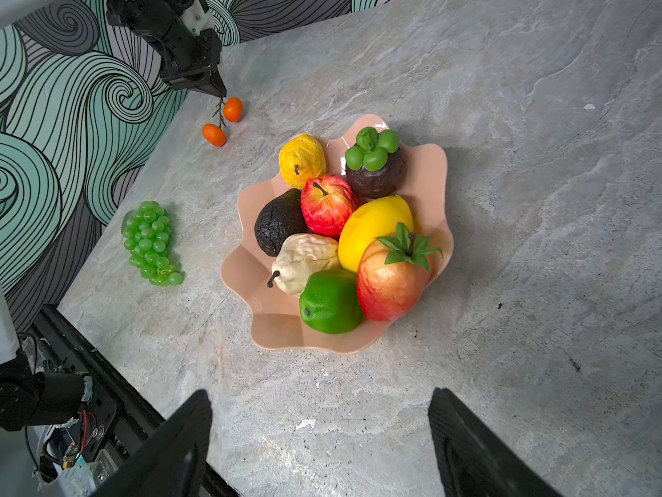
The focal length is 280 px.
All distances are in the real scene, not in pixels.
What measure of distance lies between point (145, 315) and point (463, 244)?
0.47 m

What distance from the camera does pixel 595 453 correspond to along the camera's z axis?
0.643 ft

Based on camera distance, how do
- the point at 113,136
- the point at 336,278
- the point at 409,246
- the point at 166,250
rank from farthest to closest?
the point at 113,136, the point at 166,250, the point at 336,278, the point at 409,246

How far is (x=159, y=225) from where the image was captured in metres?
0.46

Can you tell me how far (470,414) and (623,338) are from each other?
21.7 cm

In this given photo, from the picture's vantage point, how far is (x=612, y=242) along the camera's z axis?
23.7cm

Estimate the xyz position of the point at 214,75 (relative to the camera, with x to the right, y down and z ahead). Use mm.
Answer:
(-208, -289, 487)

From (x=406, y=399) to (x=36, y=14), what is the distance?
2.818 ft

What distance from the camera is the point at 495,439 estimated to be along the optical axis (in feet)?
0.24

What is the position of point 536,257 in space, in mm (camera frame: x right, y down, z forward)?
(180, 7, 254)

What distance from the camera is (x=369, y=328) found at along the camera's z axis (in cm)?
22.9

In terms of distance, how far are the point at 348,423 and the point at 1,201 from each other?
2.396 ft

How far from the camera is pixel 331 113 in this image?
1.453 ft

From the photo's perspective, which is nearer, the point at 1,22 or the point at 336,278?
the point at 336,278

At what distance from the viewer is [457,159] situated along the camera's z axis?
32.2 cm

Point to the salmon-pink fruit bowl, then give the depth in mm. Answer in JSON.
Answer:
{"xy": [280, 331], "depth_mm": 268}

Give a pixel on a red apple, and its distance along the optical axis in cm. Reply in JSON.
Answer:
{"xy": [325, 204], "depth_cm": 28.1}

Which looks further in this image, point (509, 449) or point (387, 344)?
point (387, 344)

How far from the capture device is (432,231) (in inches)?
9.89
